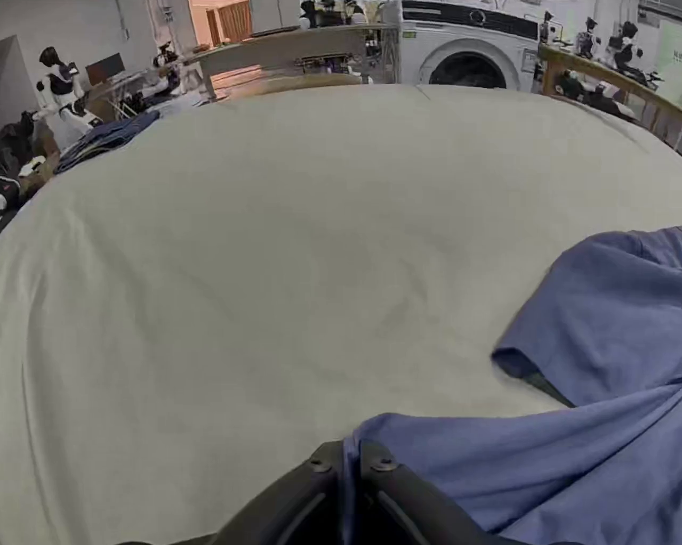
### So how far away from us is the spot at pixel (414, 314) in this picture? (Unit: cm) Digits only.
17.9

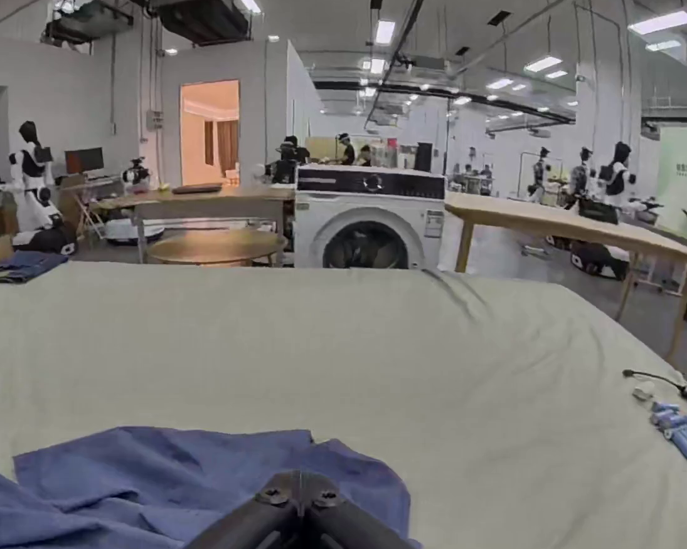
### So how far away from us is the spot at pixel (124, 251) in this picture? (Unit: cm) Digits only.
330.6

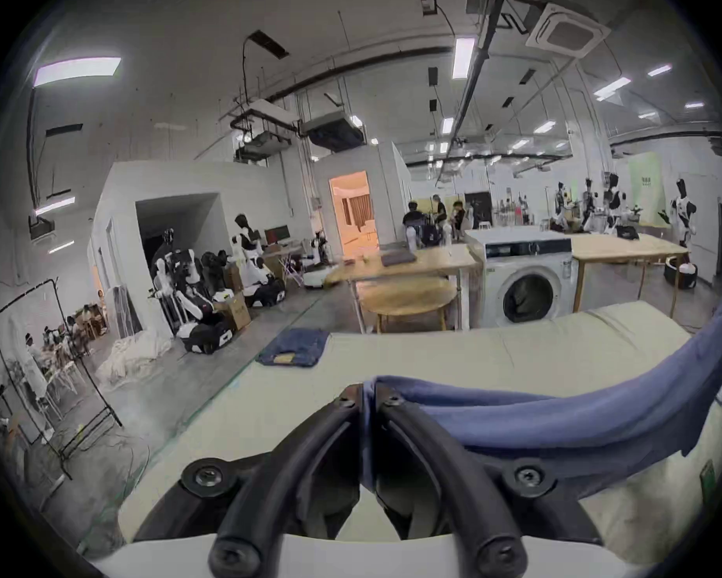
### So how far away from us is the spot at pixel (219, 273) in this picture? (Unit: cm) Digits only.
369.1

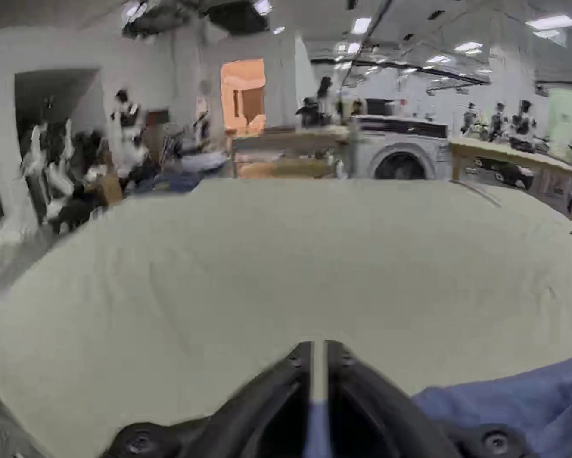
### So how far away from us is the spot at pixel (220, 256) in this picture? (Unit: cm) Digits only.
50.6

